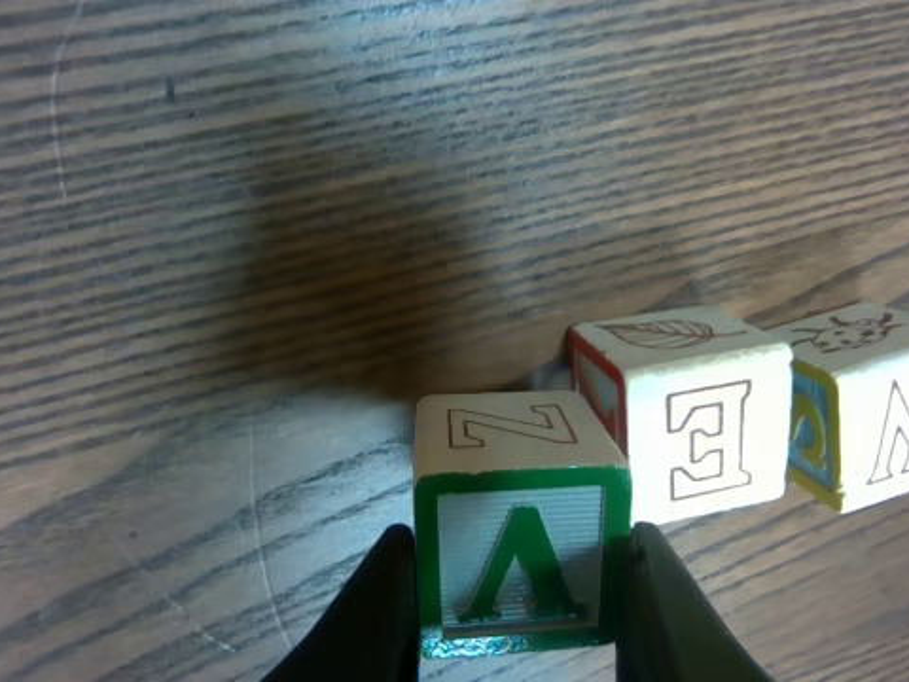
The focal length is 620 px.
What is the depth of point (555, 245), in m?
0.119
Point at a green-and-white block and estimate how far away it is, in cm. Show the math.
Position in the image: (521, 472)
Edges: (417, 527), (627, 519)
Size in the image = sqrt((627 - 417)^2 + (527 - 519)^2) = 210 px
Real size ≈ 2.9 cm
Distance = focal length * real size / size in the image = 620 * 2.9 / 210 = 8.6 cm
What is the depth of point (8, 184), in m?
0.097
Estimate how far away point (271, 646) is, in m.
0.132
